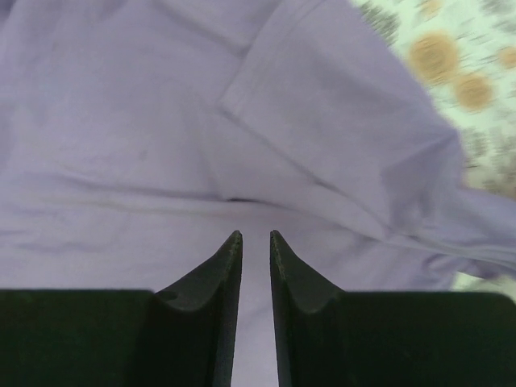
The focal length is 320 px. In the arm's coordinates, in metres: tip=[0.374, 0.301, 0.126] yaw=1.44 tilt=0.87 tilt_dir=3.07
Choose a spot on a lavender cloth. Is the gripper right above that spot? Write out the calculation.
Lavender cloth: pixel (149, 112)
Where the gripper would land: (267, 219)
Gap right in the image: about -0.099 m
Gap up in the image: about 0.090 m
Image right, in the arm's axes = (cos(yaw), sin(yaw)) = (cos(1.44), sin(1.44)) = (0.130, 0.991)
Image up, in the arm's axes = (-sin(yaw), cos(yaw)) = (-0.991, 0.130)
Move = gap right * image right + gap up * image up = -0.099 * (0.130, 0.991) + 0.090 * (-0.991, 0.130) = (-0.102, -0.086) m
Target = tip + move = (0.374, 0.301) + (-0.102, -0.086) = (0.272, 0.215) m
Distance to move = sqrt((-0.102)^2 + (-0.086)^2) = 0.133 m
Lined up (within 0.02 m)? 0.133 >= 0.02, so no
